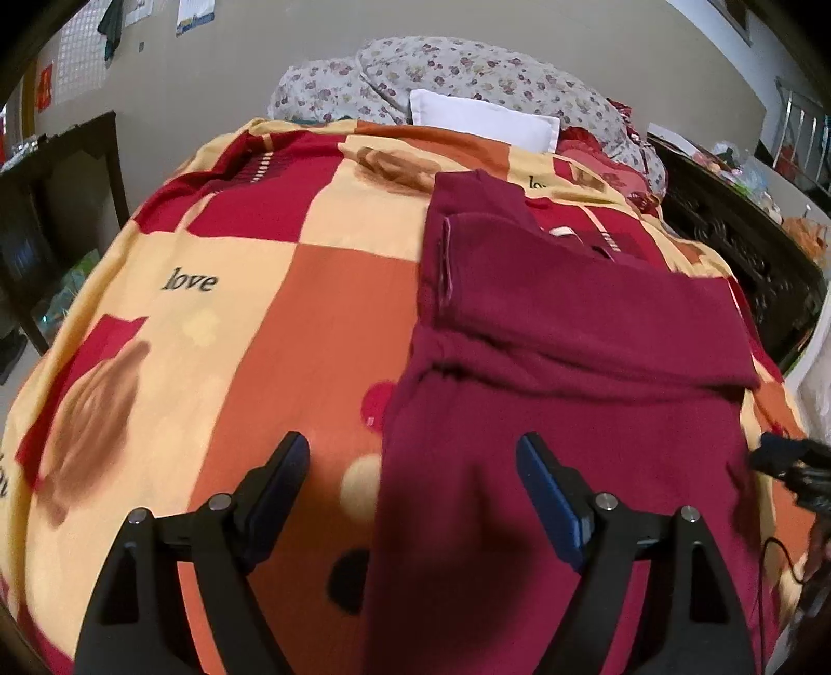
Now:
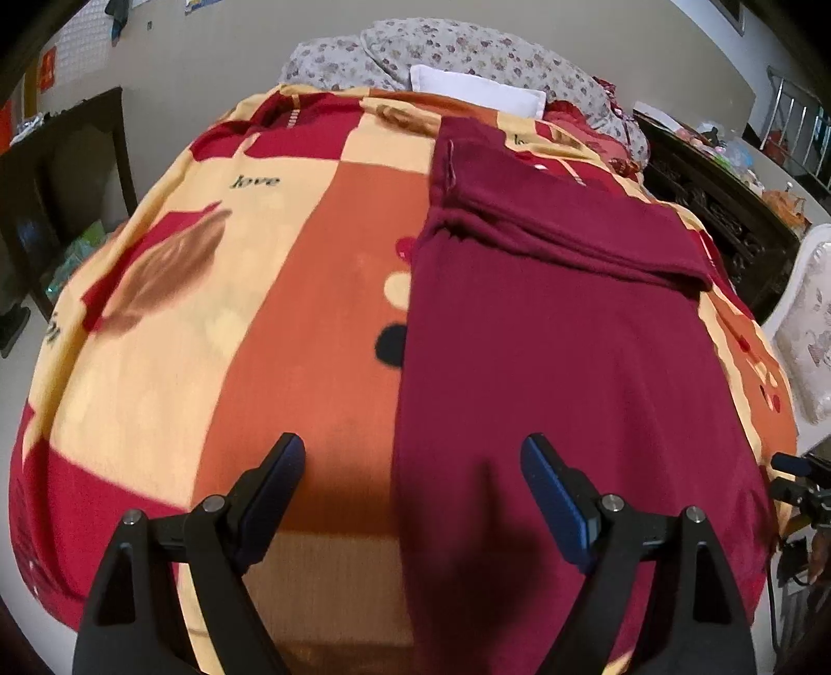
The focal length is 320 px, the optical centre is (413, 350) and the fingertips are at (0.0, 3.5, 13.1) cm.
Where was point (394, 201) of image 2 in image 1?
[367, 315]
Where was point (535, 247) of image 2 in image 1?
[561, 385]
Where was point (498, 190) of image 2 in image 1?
[513, 293]
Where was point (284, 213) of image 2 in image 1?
[212, 349]
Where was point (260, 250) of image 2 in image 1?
[180, 420]
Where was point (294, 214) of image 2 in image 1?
[225, 353]
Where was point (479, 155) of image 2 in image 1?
[486, 237]
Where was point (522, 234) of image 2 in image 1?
[543, 364]
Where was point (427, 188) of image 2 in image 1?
[415, 287]
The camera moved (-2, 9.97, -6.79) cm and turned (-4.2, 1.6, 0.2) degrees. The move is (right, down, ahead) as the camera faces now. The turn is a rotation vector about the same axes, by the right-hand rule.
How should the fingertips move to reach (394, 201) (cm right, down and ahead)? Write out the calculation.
In image 1: (367, 315)
Lens distortion: too large to triangulate
Depth ≈ 27.2 cm
Right of the camera ≈ -1.7 cm
Down from the camera ≈ -13.7 cm
From the fingertips = (right, down, depth) − fingertips = (-1.7, -13.7, 27.2) − (0.0, 3.5, 13.1) = (-1.7, -17.2, 14.1) cm
If I closed now, would that point be between the fingertips? no
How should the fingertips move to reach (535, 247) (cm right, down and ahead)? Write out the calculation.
In image 1: (561, 385)
Lens distortion: too large to triangulate
Depth ≈ 26.0 cm
Right of the camera ≈ 10.9 cm
Down from the camera ≈ -9.1 cm
From the fingertips = (right, down, depth) − fingertips = (10.9, -9.1, 26.0) − (0.0, 3.5, 13.1) = (10.9, -12.6, 12.9) cm
If I closed now, would that point be between the fingertips? no
